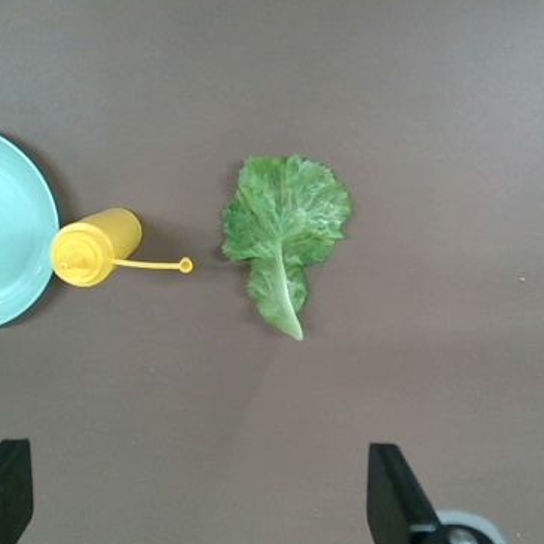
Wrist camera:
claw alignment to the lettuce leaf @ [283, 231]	2 in right; 1 in up.
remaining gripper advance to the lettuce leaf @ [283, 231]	15 in.
